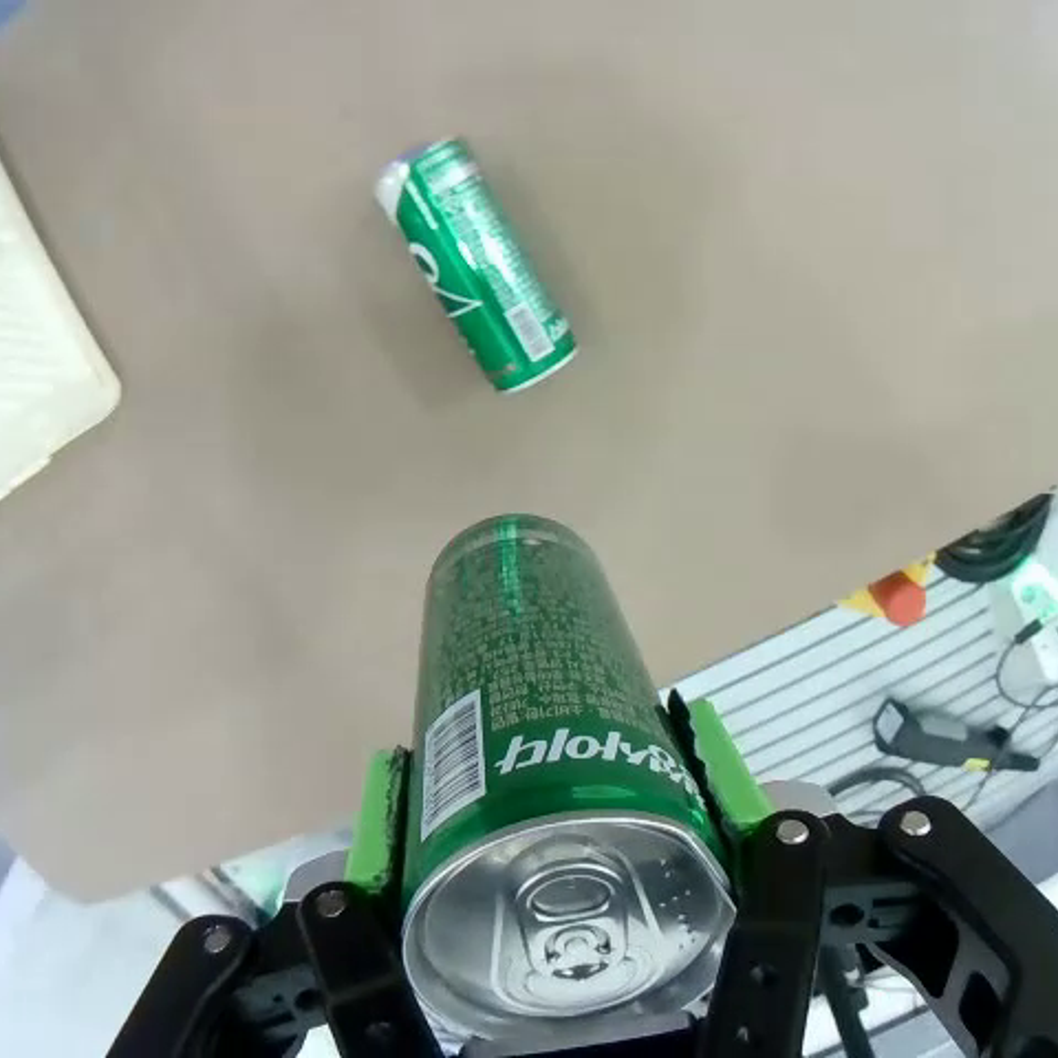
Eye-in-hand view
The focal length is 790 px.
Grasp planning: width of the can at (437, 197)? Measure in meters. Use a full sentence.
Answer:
The can at (437, 197) is approximately 0.049 metres in width.
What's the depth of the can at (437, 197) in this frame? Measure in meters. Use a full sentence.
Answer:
The distance from the camera to the can at (437, 197) is 0.361 metres.
